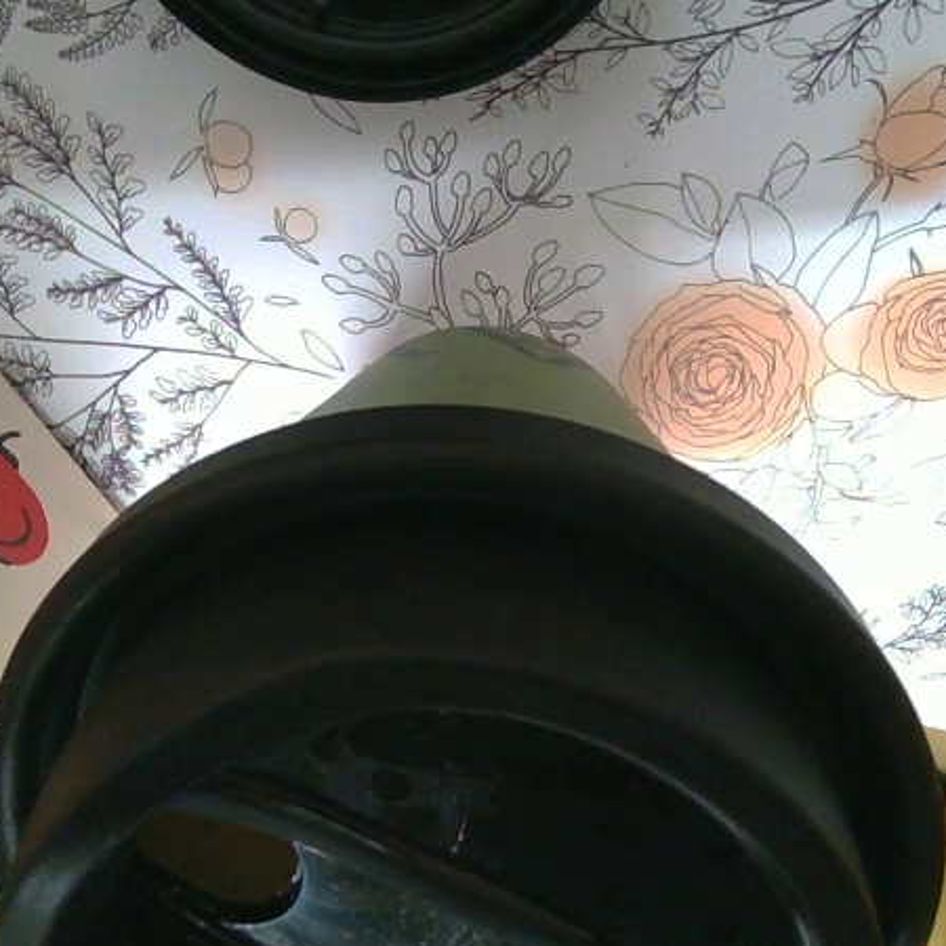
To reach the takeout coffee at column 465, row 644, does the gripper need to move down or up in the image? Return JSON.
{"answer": "up"}
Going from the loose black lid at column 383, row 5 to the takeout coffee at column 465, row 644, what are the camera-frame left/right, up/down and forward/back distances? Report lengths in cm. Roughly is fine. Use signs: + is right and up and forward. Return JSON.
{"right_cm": 1, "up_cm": -8, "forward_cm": -7}
